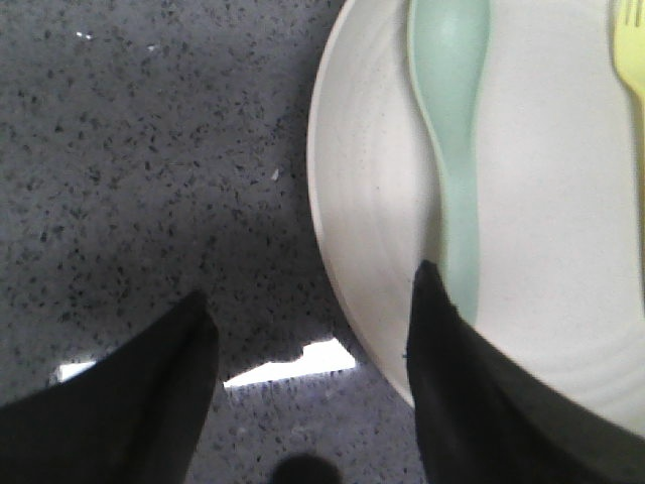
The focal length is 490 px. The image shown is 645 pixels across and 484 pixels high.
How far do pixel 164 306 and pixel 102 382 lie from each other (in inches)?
4.29

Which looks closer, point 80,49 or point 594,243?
point 80,49

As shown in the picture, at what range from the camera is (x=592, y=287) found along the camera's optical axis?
22.4 cm

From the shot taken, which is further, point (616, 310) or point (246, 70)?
point (616, 310)

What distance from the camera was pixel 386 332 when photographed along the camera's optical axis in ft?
0.595

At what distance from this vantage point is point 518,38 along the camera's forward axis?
0.224 meters

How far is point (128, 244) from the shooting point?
0.597 ft

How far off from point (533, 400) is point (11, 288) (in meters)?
0.171

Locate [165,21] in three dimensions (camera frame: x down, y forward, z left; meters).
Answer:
(-0.076, 0.191, 0.060)

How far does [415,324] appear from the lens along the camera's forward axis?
11.6 cm

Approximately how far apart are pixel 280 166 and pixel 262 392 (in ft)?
0.287

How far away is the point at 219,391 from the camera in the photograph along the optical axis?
0.185 meters

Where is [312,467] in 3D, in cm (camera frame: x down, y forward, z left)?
(9.5, 19.1, 0.4)

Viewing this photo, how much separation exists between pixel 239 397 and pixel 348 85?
0.406ft

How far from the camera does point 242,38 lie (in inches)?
7.76

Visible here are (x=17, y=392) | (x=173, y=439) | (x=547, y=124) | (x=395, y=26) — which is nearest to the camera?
(x=173, y=439)

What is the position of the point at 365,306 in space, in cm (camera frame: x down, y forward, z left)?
(3.1, 17.7, -1.5)

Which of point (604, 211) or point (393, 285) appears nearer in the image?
point (393, 285)

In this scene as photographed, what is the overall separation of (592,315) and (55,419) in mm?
221

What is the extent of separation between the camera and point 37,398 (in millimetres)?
72

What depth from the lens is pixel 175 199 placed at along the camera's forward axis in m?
0.187

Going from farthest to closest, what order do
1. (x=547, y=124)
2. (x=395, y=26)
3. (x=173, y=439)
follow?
(x=547, y=124) > (x=395, y=26) > (x=173, y=439)

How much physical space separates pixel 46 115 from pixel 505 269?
0.191 meters
